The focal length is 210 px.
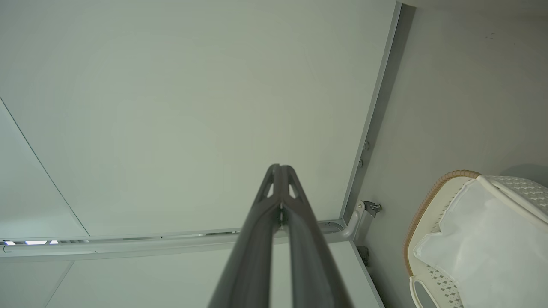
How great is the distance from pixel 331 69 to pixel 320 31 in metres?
0.115

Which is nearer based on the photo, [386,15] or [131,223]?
[386,15]

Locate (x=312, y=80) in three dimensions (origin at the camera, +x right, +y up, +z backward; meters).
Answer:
(0.122, 0.293, -0.679)

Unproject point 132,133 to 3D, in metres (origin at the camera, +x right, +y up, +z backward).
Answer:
(-0.477, 0.124, -0.690)

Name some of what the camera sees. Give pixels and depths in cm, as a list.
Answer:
- basket [427,202]: 42.7 cm

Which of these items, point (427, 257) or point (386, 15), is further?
point (386, 15)

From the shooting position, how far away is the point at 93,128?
662 mm

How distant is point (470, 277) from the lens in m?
0.426

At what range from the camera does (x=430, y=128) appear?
589 millimetres

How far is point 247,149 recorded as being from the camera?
786 millimetres

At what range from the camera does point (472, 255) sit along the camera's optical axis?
0.428 m

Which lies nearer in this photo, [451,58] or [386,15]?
[451,58]

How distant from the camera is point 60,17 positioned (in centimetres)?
49.4

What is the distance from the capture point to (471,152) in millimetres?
474

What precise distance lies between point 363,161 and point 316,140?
288 mm

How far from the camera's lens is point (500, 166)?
0.412 m

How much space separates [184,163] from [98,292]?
0.576m

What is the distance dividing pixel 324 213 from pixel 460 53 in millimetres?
774
